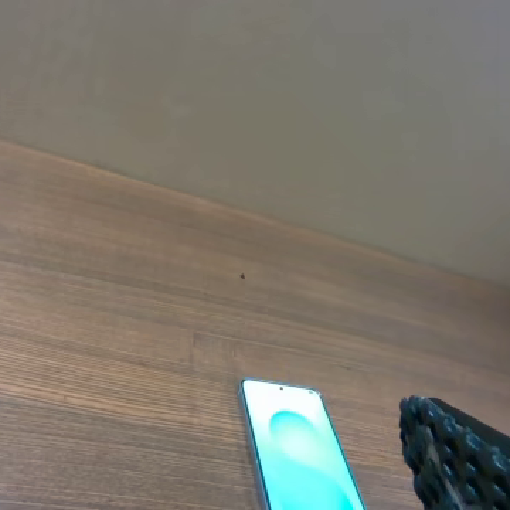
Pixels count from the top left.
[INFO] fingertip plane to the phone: 13.1 centimetres
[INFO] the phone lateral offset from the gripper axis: 6.8 centimetres to the right
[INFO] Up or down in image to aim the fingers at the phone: down
